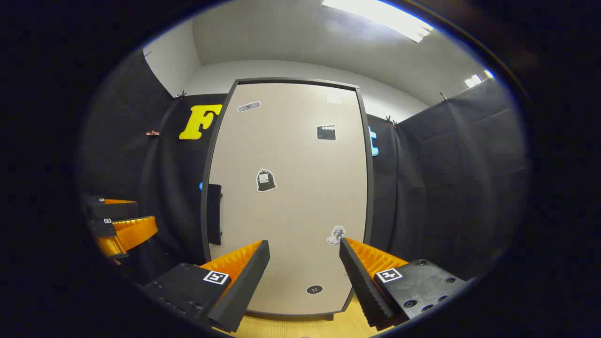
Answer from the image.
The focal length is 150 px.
Depth estimate for pixel [379, 204], please. Tell me briefly. Answer: Somewhere near 98.2 centimetres.
Depth estimate for the handle near [215, 214], please. Tell me briefly. Answer: Somewhere near 27.8 centimetres.
Depth estimate for the closed cabinet door near [291, 197], please. Tell me briefly. Answer: Somewhere near 30.6 centimetres.
Depth estimate for pixel [180, 136], please. Tell me briefly. Answer: Somewhere near 78.5 centimetres.
Depth estimate for pixel [295, 240], please. Tell me briefly. Answer: Somewhere near 28.7 centimetres.
Depth estimate for pixel [244, 168], please. Tell me briefly. Answer: Somewhere near 31.7 centimetres.
